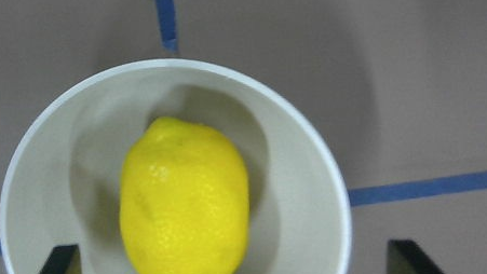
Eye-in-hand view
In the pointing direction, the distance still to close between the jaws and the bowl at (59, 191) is 8.7cm.
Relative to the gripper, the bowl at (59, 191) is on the left.
